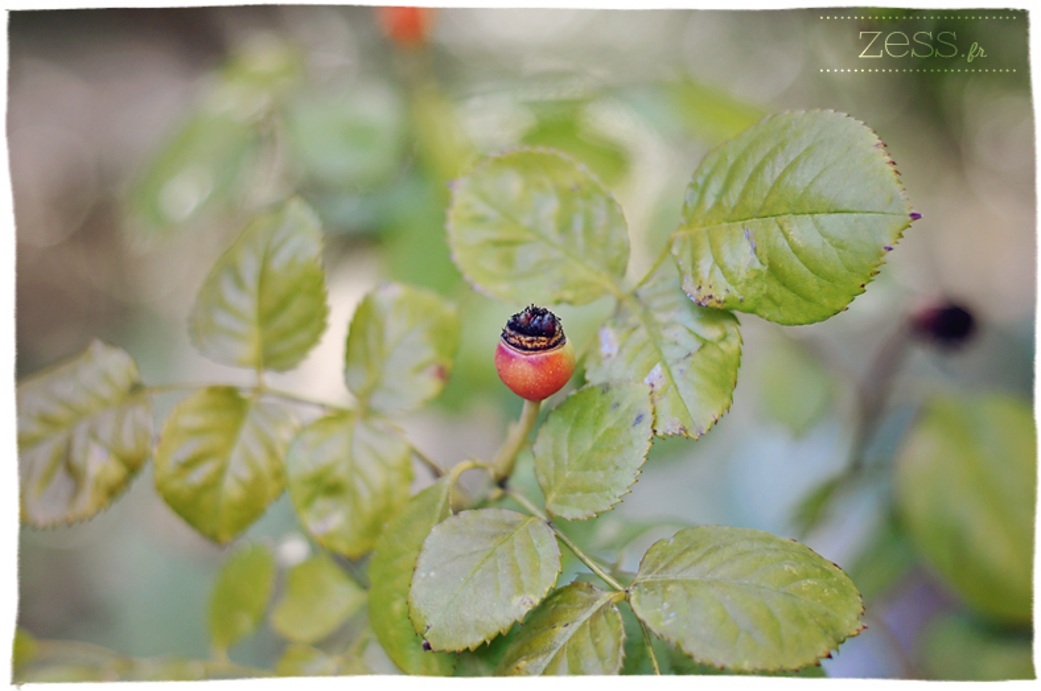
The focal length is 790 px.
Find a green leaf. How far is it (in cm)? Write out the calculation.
Location: (789, 217)
Opposite edges: (683, 286), (889, 159)
Size in pixels = sqrt((889 - 683)^2 + (286 - 159)^2) = 242 px
Physical size: about 3.6 cm
Distance = focal length * physical size / size in pixels = 790 * 3.6 / 242 = 11.8 cm
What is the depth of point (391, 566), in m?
0.13
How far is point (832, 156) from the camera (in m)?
0.11
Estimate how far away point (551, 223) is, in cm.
13.9
